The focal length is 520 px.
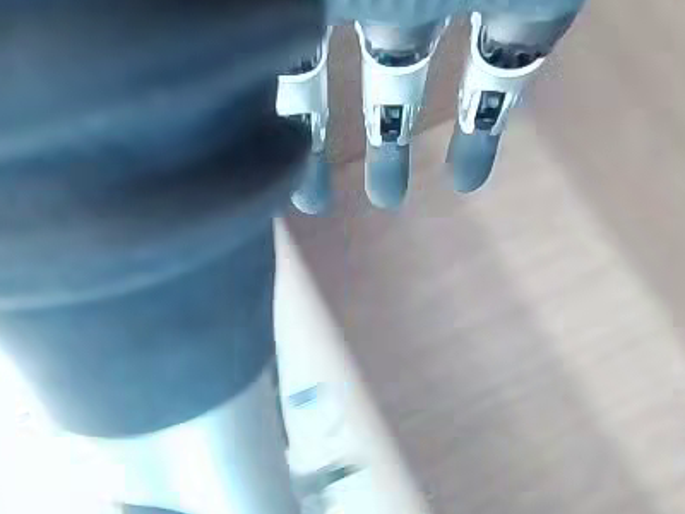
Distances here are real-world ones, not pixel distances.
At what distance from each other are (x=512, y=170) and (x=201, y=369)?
48.0 cm

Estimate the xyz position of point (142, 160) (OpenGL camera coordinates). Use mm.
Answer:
(-19, 9, -49)

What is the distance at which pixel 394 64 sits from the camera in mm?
156

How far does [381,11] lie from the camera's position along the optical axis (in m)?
0.078

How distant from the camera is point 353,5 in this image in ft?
0.245

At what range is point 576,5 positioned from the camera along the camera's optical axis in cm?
9.5

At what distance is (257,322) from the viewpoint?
0.079 m

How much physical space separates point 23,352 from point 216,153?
0.032m

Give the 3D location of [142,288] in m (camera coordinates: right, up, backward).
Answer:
(-0.022, -0.004, -0.058)

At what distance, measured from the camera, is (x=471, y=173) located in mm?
183

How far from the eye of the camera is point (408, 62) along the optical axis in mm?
156

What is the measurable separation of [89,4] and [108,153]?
12 mm

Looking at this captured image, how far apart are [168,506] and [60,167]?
0.238 ft

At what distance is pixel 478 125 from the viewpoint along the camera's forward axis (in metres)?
0.168

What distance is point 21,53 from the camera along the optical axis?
0.119 ft

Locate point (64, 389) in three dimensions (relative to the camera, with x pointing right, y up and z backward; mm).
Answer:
(-36, -17, -64)
